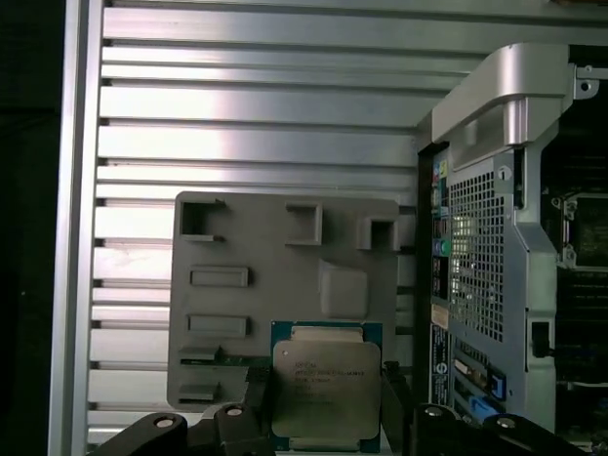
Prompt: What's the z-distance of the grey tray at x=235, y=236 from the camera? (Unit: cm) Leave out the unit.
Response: 37.5

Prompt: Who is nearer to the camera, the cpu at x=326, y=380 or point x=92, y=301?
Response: cpu at x=326, y=380

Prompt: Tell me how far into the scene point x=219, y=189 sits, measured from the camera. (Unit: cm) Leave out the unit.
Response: 38.4

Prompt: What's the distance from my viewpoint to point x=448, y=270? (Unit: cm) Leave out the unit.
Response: 33.1

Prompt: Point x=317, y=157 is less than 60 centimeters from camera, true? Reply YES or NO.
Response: YES

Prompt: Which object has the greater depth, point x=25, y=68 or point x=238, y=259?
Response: point x=25, y=68

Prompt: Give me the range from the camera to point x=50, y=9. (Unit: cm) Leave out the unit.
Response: 121.4

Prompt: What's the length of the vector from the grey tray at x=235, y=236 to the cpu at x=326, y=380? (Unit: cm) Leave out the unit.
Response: 24.1

